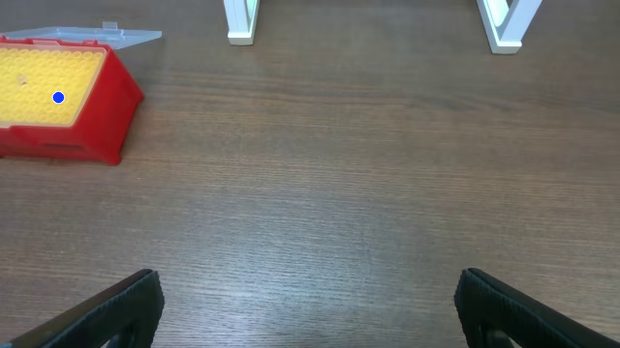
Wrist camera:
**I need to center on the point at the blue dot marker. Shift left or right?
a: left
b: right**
a

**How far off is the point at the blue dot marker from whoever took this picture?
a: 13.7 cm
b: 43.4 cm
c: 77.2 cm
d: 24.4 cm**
d

